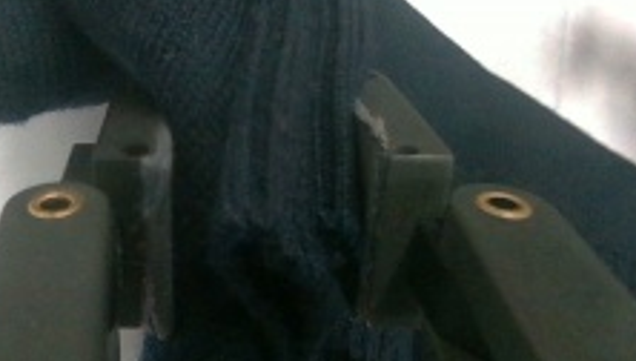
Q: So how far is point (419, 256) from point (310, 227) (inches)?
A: about 0.6 inches
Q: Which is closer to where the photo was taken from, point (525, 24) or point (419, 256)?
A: point (419, 256)
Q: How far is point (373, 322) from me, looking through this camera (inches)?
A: about 3.9 inches
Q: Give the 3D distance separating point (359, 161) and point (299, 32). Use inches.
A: about 0.9 inches
